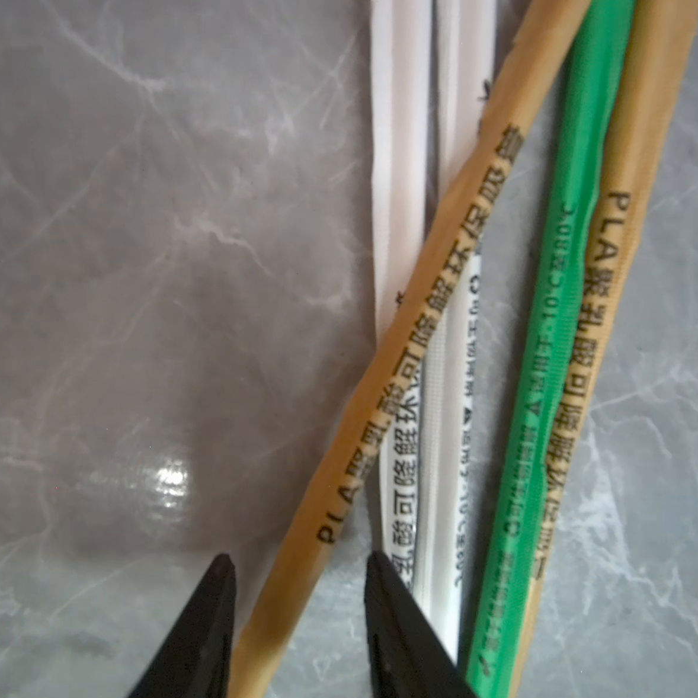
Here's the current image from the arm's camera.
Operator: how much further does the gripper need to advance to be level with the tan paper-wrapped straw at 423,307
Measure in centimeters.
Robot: About 1.6 cm along the axis.
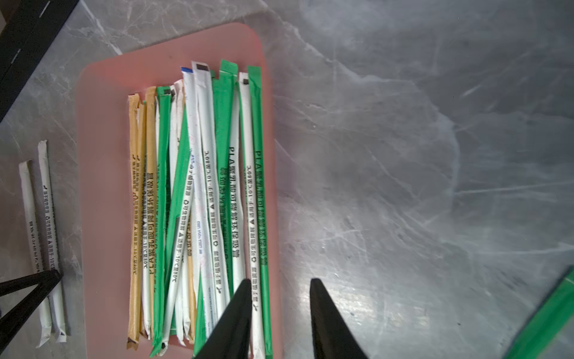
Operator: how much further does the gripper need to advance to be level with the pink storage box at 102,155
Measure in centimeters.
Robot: About 12.7 cm along the axis.
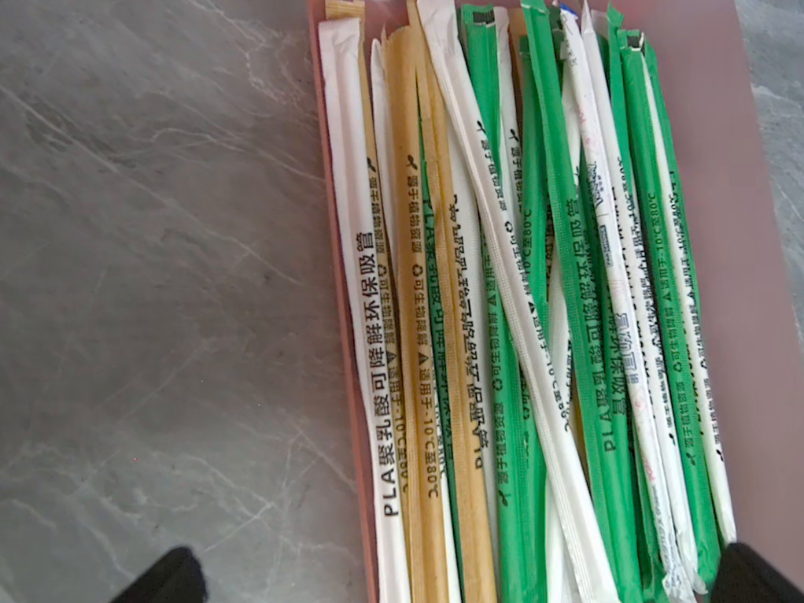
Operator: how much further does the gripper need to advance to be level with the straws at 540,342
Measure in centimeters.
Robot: About 10.1 cm along the axis.
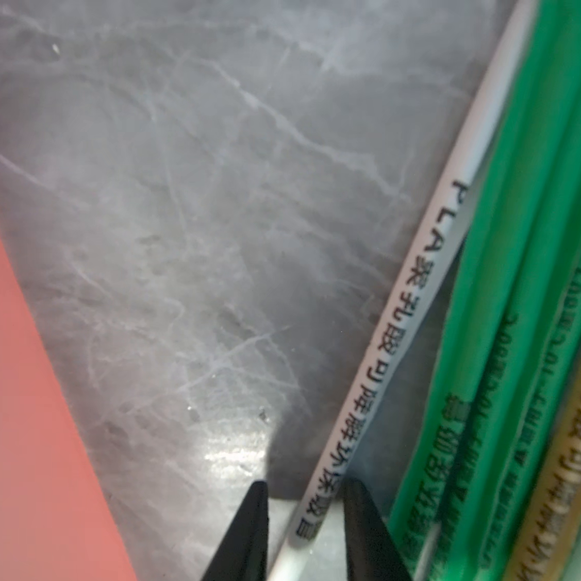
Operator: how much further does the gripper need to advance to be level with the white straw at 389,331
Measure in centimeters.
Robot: About 0.9 cm along the axis.
